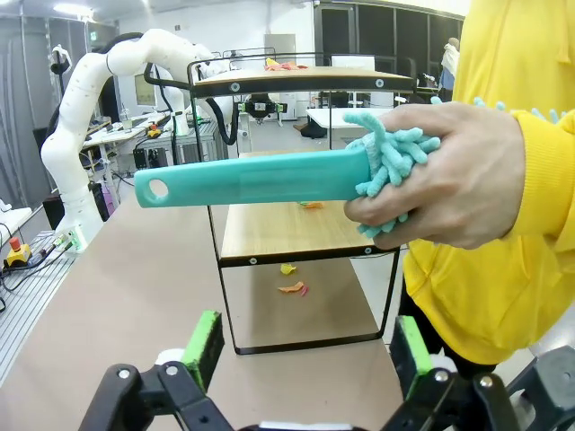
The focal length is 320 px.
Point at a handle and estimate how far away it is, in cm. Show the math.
Location: (316, 175)
Opposite edges: (250, 158), (254, 202)
Size in the image = √((254 - 250)² + (202 - 158)²) = 44 px
True size ≈ 2.9 cm
Distance from the camera = focal length · true size / size in the image = 320 · 2.9 / 44 = 21.1 cm
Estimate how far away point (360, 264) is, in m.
1.977
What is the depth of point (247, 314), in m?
0.487
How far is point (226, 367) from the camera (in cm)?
39.7
